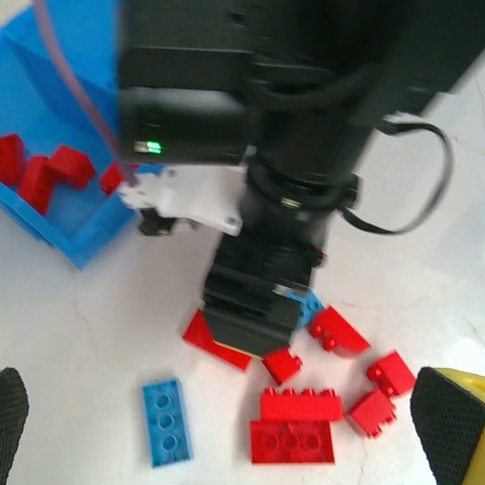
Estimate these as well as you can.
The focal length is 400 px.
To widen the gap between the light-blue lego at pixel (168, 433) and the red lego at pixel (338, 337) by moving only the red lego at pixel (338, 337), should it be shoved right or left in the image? right
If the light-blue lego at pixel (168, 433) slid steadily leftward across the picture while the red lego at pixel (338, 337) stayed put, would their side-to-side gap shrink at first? no
